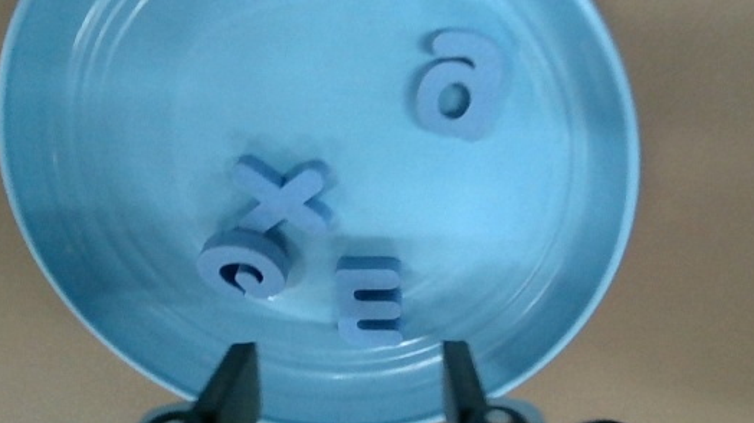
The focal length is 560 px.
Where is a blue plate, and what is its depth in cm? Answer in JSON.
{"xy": [95, 3], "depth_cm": 16.7}
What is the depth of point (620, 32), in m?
0.171
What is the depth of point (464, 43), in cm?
17.0
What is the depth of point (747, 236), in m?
0.194
